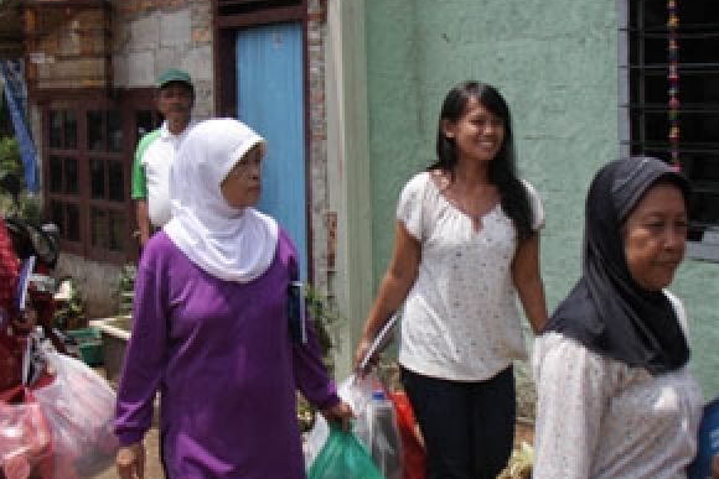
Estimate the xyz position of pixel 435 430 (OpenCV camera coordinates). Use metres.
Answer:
(0.28, 0.70, 4.74)

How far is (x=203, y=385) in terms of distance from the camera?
156 inches

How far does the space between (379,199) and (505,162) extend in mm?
2906

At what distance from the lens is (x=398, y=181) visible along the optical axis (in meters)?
7.62

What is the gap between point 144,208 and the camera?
8.84m

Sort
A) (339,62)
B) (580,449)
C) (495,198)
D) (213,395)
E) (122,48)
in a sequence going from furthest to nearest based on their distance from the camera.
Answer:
1. (122,48)
2. (339,62)
3. (495,198)
4. (213,395)
5. (580,449)

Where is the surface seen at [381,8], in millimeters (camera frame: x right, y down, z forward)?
(126, -1340, 7535)

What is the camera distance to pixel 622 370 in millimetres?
2848

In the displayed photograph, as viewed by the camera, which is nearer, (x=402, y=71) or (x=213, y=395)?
(x=213, y=395)

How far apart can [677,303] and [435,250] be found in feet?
5.51

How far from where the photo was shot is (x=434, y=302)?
4.70 m

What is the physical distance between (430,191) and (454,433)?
89cm

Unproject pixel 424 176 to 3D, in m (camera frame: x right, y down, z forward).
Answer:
(0.24, -0.23, 4.80)

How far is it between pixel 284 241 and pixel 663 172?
1733 mm

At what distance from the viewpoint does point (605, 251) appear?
2.89 metres

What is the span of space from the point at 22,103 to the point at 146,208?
4.90 meters

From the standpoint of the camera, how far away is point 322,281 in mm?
8368

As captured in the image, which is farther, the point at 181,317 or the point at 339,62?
the point at 339,62

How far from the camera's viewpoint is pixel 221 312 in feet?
13.0

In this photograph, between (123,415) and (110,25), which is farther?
(110,25)

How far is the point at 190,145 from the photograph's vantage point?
4055mm

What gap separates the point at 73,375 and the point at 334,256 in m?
3.51

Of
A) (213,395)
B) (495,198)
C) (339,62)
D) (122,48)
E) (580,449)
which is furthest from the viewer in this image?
(122,48)
